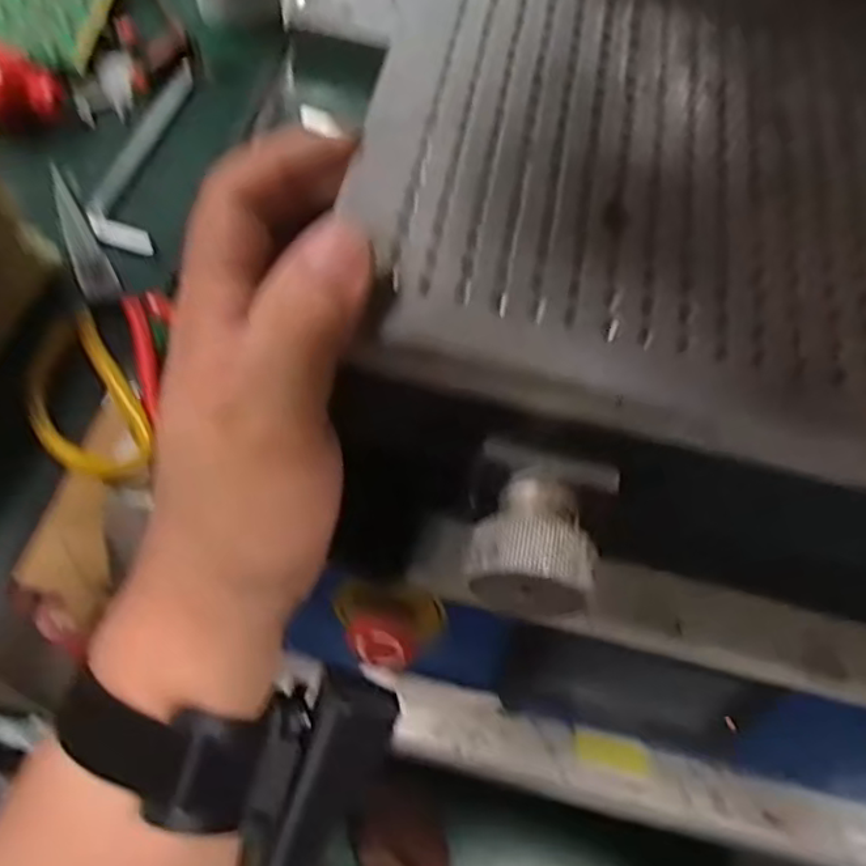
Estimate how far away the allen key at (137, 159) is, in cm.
47.3
